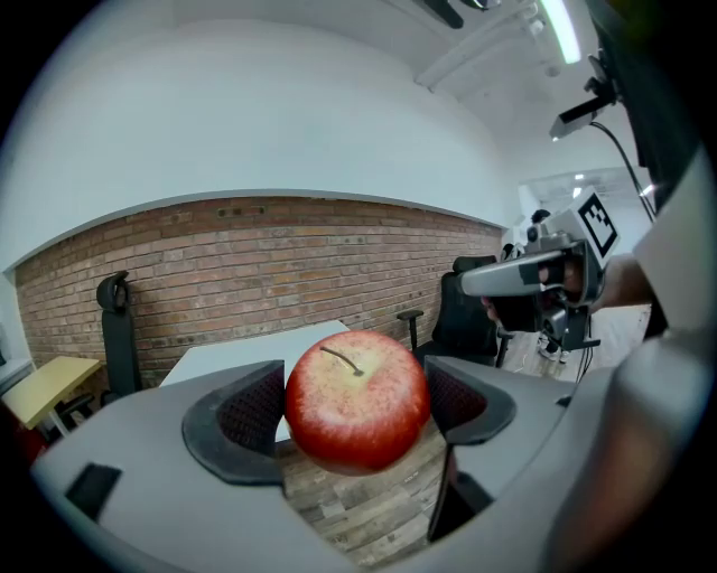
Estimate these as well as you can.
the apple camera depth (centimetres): 6.8
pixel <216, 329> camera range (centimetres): 64.7
